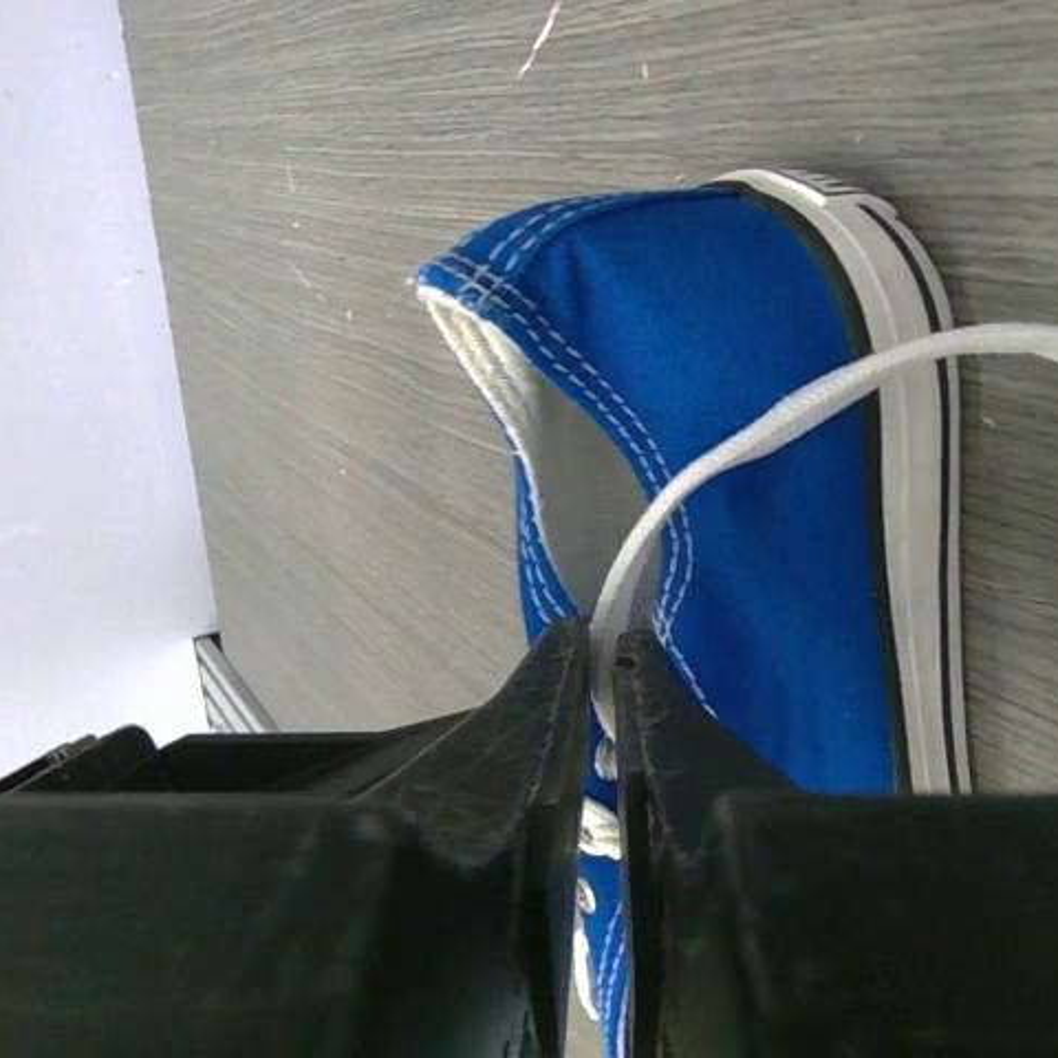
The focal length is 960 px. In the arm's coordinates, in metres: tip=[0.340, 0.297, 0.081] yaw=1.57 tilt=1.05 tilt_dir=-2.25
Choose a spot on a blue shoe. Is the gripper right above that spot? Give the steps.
Blue shoe: pixel (642, 314)
Going straight down, the gripper lands at: (721, 604)
Error right in the picture: about -0.002 m
Error up in the picture: about 0.050 m
Picture right, in the arm's axes = (cos(yaw), sin(yaw)) = (cos(1.57), sin(1.57)) = (0.001, 1.000)
Picture up, in the arm's axes = (-sin(yaw), cos(yaw)) = (-1.000, 0.001)
Move = error right * picture right + error up * picture up = -0.002 * (0.001, 1.000) + 0.050 * (-1.000, 0.001) = (-0.050, -0.002) m
Goal = tip + move = (0.340, 0.297) + (-0.050, -0.002) = (0.290, 0.295) m
Distance to move = sqrt((-0.050)^2 + (-0.002)^2) = 0.050 m
Lined up (within 0.02 m)? 0.050 >= 0.02, so no
